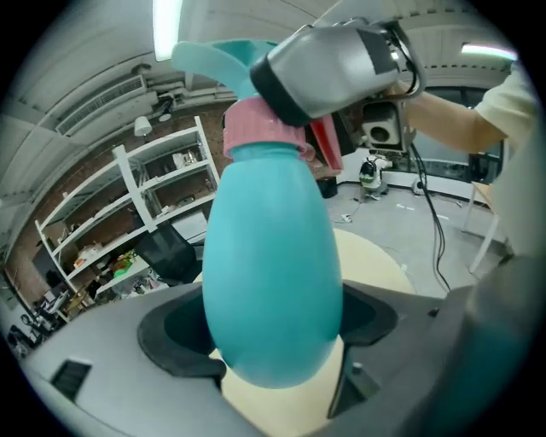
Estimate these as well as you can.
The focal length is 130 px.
Q1. distance from camera to the point at 181,274? Write numbers in words.
A1. four feet

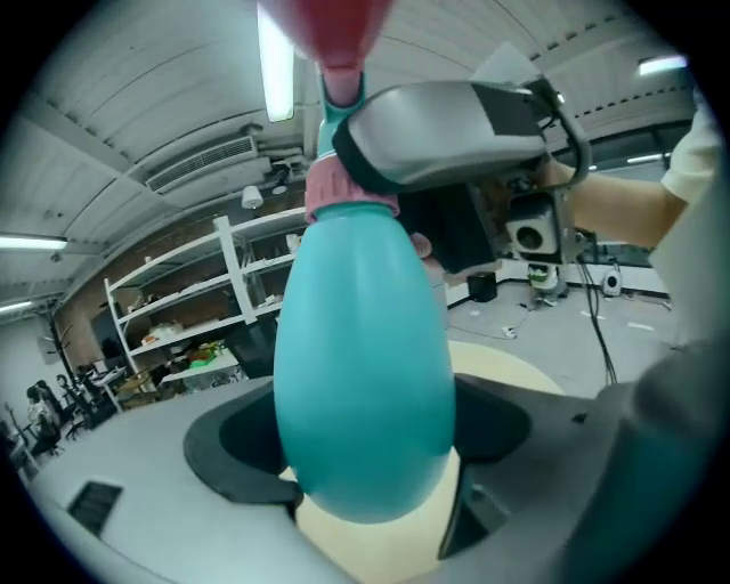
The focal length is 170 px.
Q2. distance from camera to the point at 512,283? Write numbers in words.
A2. eleven feet

